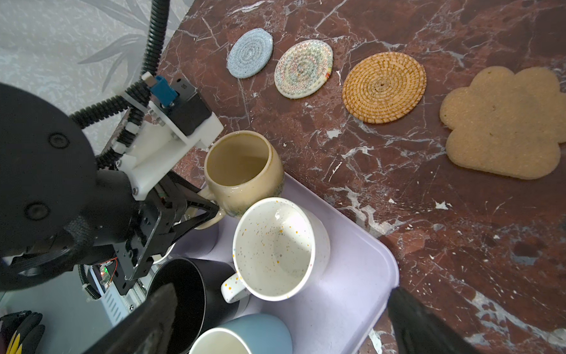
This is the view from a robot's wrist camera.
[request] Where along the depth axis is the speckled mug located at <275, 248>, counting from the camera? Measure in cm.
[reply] About 29.9 cm
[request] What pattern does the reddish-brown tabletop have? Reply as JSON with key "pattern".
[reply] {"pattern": "marble veins"}
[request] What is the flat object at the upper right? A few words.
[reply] a tan cloud-shaped mat
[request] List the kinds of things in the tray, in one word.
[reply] Mugs
